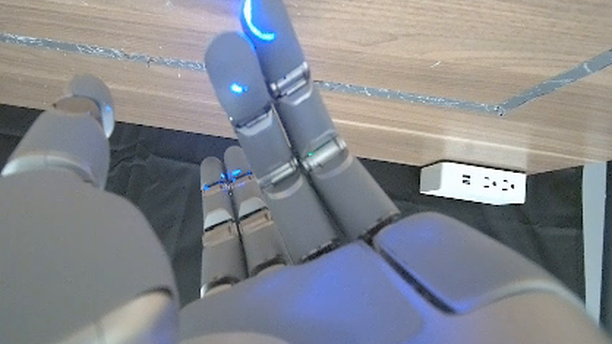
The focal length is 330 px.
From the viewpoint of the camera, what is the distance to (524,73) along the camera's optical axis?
0.284 meters

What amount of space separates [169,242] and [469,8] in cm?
48.9

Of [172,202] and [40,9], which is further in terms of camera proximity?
[172,202]

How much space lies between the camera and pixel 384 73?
303 mm

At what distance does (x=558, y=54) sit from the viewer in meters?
0.256

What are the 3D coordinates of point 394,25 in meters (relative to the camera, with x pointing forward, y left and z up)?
(0.237, -0.057, 0.090)

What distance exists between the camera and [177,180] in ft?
1.775

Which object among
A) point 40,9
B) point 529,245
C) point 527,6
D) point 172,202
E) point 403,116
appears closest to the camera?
point 527,6

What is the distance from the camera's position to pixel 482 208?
613 millimetres

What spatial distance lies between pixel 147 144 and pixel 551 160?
0.606 metres

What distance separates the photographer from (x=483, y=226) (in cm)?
60.7

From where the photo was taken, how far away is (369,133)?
461 mm

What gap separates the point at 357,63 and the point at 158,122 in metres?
0.364

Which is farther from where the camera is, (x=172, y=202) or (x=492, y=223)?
(x=492, y=223)

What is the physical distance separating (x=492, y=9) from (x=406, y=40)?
53mm

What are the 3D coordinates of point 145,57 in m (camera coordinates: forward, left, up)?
(0.308, 0.158, 0.103)

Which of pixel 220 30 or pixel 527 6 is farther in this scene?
pixel 220 30

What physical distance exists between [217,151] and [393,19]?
0.393m

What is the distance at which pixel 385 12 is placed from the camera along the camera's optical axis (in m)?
0.224

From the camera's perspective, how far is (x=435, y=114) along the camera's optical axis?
380 mm

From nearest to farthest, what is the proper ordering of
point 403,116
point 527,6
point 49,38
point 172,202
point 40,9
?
1. point 527,6
2. point 40,9
3. point 49,38
4. point 403,116
5. point 172,202

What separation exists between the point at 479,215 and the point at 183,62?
0.539 m

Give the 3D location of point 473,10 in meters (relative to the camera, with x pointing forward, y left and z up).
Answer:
(0.218, -0.098, 0.088)
